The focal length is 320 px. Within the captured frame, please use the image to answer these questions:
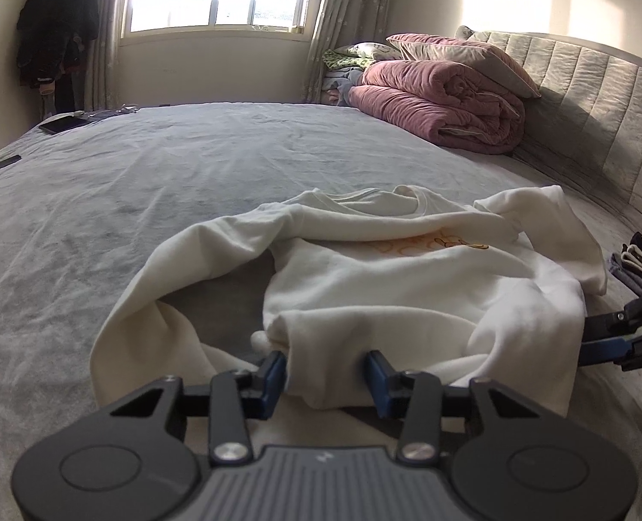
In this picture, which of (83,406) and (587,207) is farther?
(587,207)

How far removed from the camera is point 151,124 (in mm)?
777

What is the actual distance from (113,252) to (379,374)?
25.9 cm

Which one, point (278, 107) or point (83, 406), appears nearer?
point (83, 406)

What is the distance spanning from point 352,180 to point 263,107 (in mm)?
871

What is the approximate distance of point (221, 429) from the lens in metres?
0.065

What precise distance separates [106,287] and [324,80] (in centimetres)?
228.6

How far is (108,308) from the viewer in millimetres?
193

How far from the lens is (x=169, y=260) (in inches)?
7.01

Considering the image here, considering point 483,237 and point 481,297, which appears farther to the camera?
point 483,237

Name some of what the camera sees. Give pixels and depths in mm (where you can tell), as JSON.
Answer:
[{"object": "folded pink quilt", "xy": [440, 104], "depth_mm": 956}, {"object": "phone", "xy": [60, 123]}, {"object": "padded headboard", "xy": [608, 122]}, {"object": "white sweatshirt", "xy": [393, 280], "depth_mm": 229}, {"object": "grey bed", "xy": [156, 173], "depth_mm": 430}]

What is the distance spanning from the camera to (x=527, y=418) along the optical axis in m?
0.065

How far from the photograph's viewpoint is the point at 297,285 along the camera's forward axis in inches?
8.48

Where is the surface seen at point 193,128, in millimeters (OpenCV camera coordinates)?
(-331, -348, 741)

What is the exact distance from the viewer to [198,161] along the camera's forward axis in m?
0.497

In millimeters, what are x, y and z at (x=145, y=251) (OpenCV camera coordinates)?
(-156, -10, 257)

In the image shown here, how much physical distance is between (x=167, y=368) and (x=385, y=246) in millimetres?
228

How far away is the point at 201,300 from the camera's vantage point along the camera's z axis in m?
0.216
